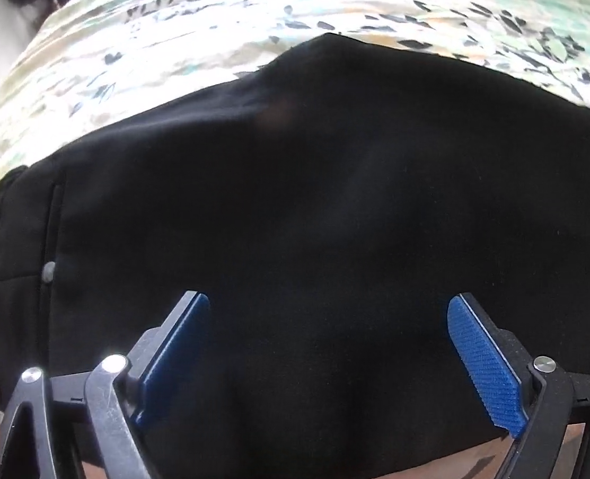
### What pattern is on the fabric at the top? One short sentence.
It has a leafy print on a pale background.

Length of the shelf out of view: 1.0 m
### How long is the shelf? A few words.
1.0 m

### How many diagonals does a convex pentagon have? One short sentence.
A convex pentagon has five diagonals.

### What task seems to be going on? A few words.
Handling or folding a garment

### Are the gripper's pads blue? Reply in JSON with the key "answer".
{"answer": "yes"}

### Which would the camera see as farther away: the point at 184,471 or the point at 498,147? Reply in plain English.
Farther: the point at 498,147

